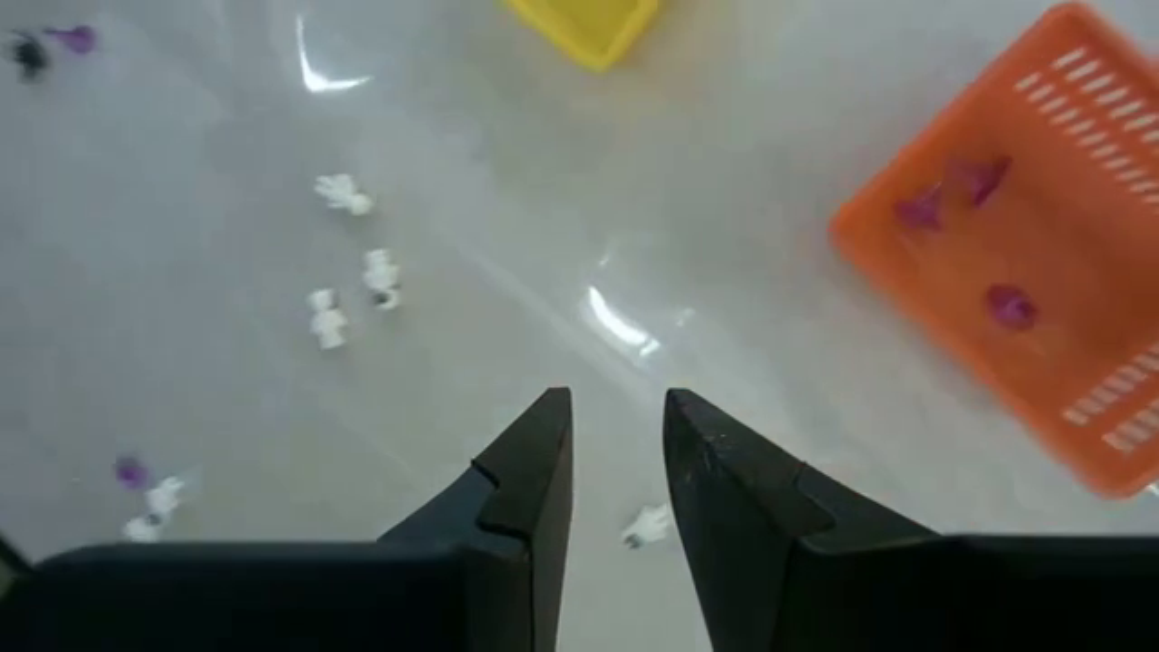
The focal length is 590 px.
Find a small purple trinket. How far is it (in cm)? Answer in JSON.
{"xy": [1007, 301], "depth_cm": 26.8}
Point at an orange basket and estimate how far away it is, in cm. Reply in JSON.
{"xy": [1000, 232], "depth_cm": 26.5}
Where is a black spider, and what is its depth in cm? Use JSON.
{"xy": [33, 53], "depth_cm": 38.1}
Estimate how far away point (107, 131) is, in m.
0.38
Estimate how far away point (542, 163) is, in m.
0.31
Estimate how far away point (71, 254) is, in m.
0.40
